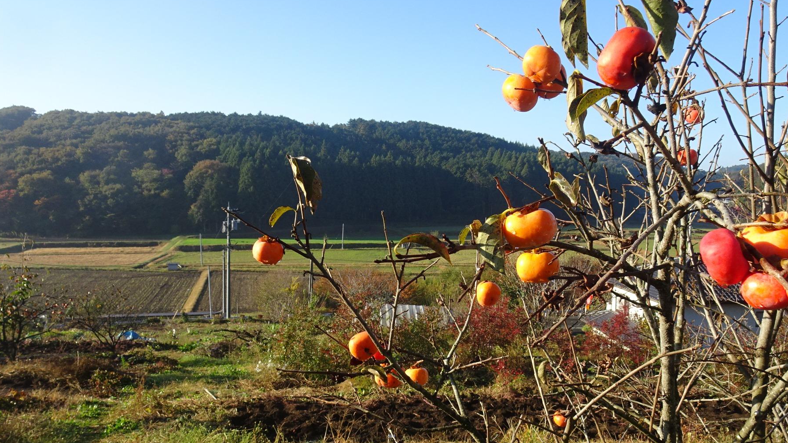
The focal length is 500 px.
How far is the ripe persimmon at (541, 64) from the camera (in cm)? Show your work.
Edge pixels: (522, 65), (561, 65)
Real size ≈ 7.6 cm
Size in pixels = 561 − 522 = 39 px
Depth = focal length × real size ÷ size in pixels = 500 × 7.6 ÷ 39 = 97.4 cm
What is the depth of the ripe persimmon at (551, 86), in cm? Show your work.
Edge pixels: (538, 95), (565, 69)
Real size ≈ 7.4 cm
Size in pixels = √((565 − 538)² + (95 − 69)²) = 37 px
Depth = focal length × real size ÷ size in pixels = 500 × 7.4 ÷ 37 = 100.0 cm
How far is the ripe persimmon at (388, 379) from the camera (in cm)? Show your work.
Edge pixels: (375, 382), (401, 382)
Real size ≈ 9.2 cm
Size in pixels = 401 − 375 = 26 px
Depth = focal length × real size ÷ size in pixels = 500 × 9.2 ÷ 26 = 176.9 cm
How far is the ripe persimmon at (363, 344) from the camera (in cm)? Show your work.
Edge pixels: (353, 335), (369, 359)
Real size ≈ 9.6 cm
Size in pixels = √((369 − 353)² + (359 − 335)²) = 29 px
Depth = focal length × real size ÷ size in pixels = 500 × 9.6 ÷ 29 = 165.5 cm
